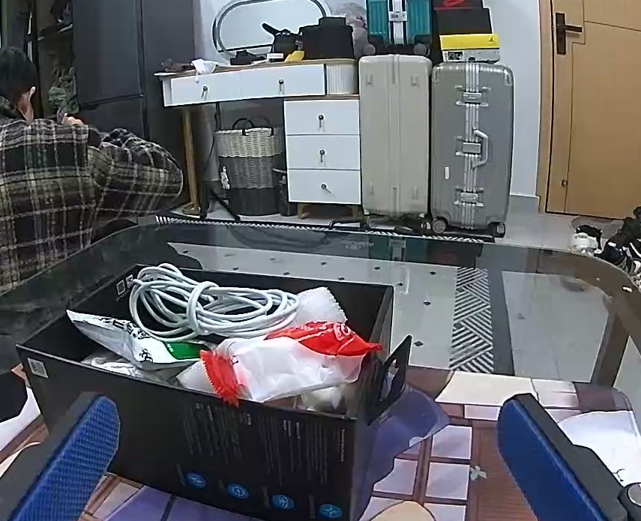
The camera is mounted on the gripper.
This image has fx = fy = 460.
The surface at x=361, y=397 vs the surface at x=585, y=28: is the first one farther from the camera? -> Nope
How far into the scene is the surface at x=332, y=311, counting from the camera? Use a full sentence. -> Seen from the camera, the surface at x=332, y=311 lies at a depth of 0.241 m.
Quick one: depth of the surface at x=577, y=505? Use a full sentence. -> The surface at x=577, y=505 appears at a camera distance of 0.065 m.
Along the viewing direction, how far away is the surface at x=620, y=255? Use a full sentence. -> The range from the camera to the surface at x=620, y=255 is 1.426 m.
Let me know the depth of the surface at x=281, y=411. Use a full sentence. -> Seen from the camera, the surface at x=281, y=411 lies at a depth of 0.162 m.
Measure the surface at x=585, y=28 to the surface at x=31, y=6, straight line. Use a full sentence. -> Going straight from the surface at x=585, y=28 to the surface at x=31, y=6 covers 3.180 m.
